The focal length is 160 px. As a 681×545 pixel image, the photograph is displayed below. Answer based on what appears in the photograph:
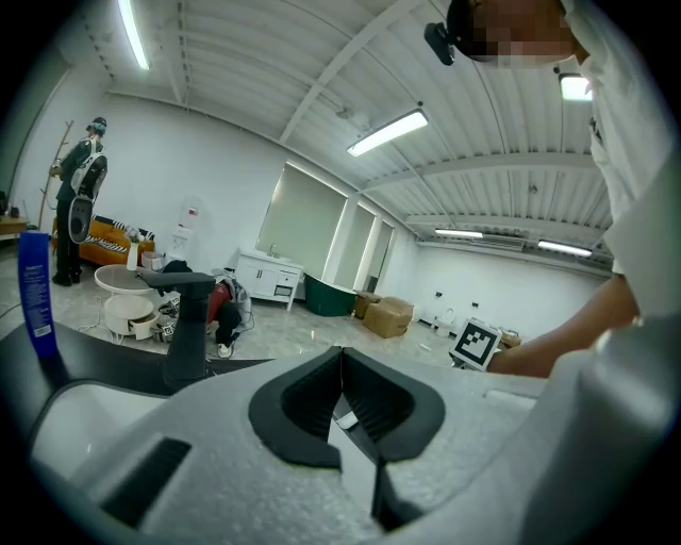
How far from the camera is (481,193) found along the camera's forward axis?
7.001ft

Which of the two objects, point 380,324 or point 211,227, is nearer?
point 211,227

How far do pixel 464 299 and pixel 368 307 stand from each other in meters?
3.065

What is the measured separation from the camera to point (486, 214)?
261.1 centimetres

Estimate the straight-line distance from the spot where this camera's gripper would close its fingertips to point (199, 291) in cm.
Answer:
21.2

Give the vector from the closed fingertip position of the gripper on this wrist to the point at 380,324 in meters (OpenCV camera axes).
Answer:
(0.719, 0.973, 2.711)

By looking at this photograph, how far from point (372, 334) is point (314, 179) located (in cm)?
323.4

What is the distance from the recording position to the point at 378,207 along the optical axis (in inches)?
160.85

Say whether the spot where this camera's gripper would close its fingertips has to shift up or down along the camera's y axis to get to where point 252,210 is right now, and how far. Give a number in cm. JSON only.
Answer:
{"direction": "up", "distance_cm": 106.2}

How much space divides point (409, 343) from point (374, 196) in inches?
128.25

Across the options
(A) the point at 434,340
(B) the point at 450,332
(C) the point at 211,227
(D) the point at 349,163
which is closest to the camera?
(C) the point at 211,227

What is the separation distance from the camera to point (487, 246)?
3363 millimetres

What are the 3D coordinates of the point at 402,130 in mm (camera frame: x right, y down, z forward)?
(660, -1475, 1337)

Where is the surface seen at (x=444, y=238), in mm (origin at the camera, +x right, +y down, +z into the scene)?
(3249, -928, 4507)

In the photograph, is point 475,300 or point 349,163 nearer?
point 349,163

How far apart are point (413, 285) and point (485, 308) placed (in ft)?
7.651

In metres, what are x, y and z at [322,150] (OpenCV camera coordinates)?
(-0.329, -2.173, 2.563)

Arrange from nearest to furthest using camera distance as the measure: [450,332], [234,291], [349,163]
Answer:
[234,291] < [349,163] < [450,332]

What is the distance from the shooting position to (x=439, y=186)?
252.1 cm

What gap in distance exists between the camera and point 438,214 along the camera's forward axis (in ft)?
11.551

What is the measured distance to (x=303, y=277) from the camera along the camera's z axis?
302.5cm

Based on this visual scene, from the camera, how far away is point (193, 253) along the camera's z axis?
2.023 meters

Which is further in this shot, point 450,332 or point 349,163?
point 450,332

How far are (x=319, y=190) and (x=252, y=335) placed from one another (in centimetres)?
291.4

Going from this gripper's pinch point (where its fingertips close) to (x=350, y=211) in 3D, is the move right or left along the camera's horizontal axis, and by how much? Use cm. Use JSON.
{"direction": "right", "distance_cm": 21.9}

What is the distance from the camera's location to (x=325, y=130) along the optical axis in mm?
2033

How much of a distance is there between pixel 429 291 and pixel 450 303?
77.0 centimetres
